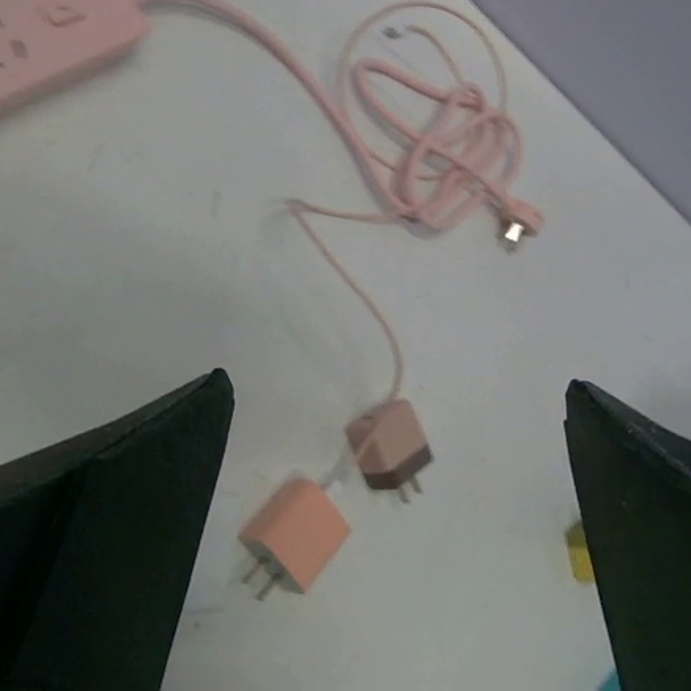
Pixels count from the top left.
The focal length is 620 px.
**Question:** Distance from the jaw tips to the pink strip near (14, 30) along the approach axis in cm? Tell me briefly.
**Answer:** Roughly 18.1 cm ahead of the tips.

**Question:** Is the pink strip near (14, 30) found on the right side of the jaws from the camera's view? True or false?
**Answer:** False.

